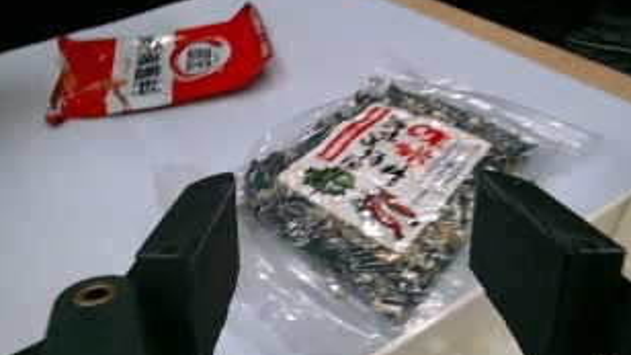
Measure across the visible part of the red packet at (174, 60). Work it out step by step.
Real span: about 20.2 cm
Endpoints: (58, 80), (268, 45)
Apparent span = sqrt((268 - 58)^2 + (80 - 45)^2) = 213 px
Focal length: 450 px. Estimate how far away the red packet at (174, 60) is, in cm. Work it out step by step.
Depth = focal length * real span / apparent span = 450 * 20.2 / 213 = 42.7 cm
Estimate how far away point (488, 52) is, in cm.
44.0
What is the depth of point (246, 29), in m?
0.48
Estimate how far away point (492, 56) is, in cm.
43.5
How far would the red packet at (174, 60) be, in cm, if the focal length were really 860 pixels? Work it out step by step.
Depth = focal length * real span / apparent span = 860 * 20.2 / 213 = 81.6 cm
